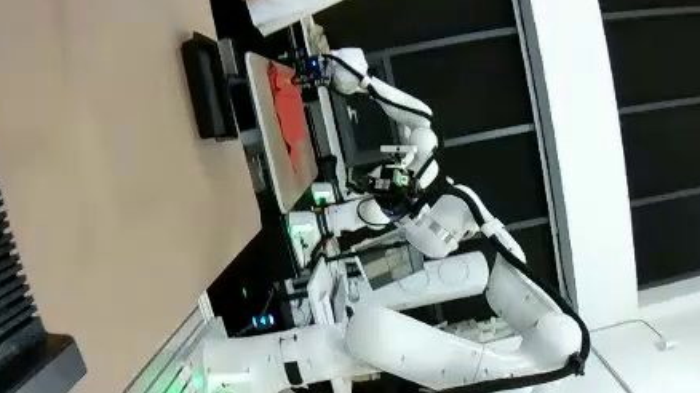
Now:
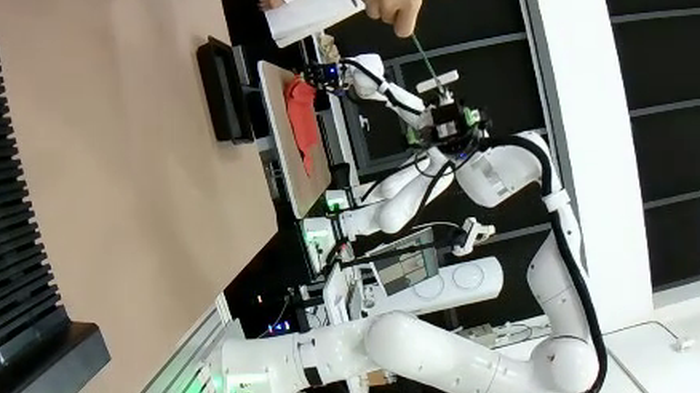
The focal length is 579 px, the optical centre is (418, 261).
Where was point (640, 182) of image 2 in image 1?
[627, 180]
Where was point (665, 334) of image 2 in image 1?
[650, 333]
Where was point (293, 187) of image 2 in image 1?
[278, 181]
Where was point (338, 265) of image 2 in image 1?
[322, 260]
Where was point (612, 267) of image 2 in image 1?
[599, 264]
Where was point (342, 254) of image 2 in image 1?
[327, 249]
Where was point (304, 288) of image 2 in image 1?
[289, 281]
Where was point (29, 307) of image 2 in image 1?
[5, 320]
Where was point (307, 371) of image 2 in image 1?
[288, 367]
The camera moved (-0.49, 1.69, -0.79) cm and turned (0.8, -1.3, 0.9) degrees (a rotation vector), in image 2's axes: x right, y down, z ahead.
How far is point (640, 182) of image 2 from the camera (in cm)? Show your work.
Match in image 1: (627, 180)
Lens distortion: too large to triangulate
Estimated depth ≈ 481.5 cm
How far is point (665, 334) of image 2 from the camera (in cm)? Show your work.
Match in image 1: (650, 333)
Lens distortion: too large to triangulate
Estimated depth ≈ 461.1 cm
